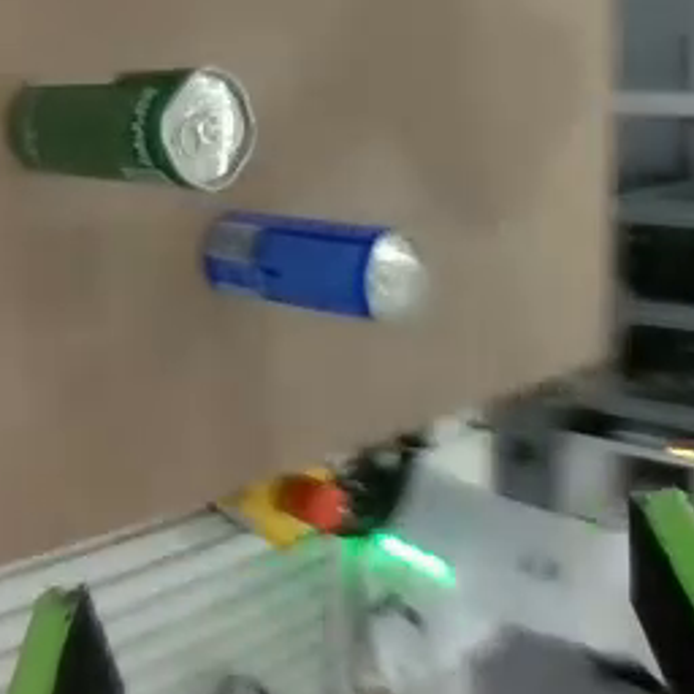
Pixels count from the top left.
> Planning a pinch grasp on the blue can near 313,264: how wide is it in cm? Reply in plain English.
The width across the blue can near 313,264 works out to 5.1 cm.
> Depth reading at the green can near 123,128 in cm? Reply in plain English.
The z-distance from the camera to the green can near 123,128 is 42.9 cm.
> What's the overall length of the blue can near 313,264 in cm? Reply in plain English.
The maximum extent of the blue can near 313,264 is roughly 14.2 cm.
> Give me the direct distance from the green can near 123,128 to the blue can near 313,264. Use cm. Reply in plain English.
distance from the green can near 123,128 to the blue can near 313,264 is roughly 16.5 cm
